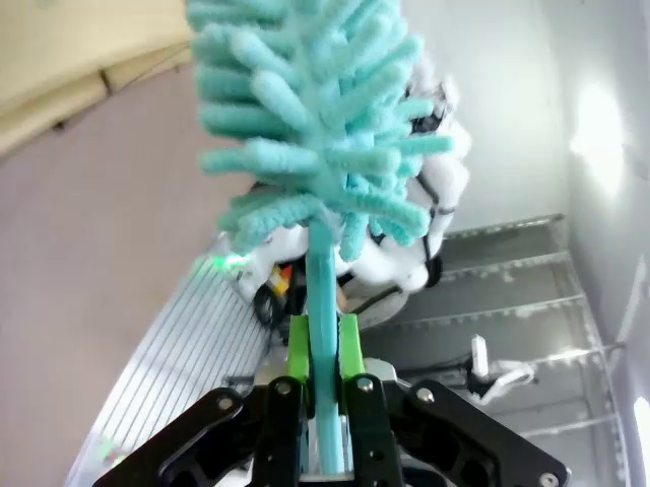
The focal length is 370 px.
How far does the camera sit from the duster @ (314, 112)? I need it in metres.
about 0.108 m
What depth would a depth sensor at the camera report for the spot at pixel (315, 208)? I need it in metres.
about 0.116 m
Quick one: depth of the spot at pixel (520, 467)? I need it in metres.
about 0.072 m
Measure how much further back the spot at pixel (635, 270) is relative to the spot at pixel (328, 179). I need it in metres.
about 1.871 m
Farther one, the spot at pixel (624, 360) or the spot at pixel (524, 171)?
the spot at pixel (524, 171)
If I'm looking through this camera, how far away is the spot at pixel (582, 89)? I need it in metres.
about 2.272 m
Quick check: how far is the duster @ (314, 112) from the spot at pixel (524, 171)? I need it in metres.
about 3.967 m
